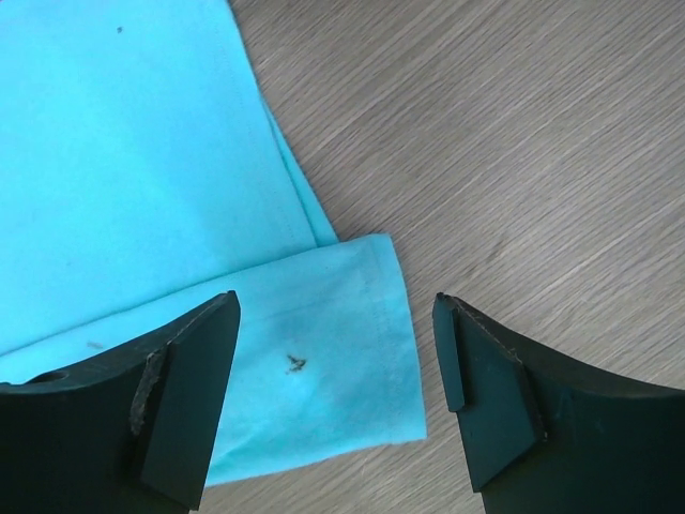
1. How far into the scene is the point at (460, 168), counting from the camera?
Approximately 21.8 cm.
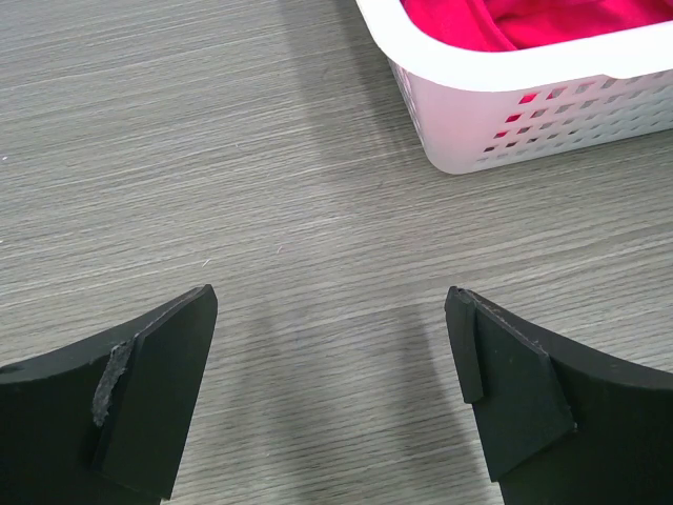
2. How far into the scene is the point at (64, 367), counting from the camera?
Approximately 7.7 cm.
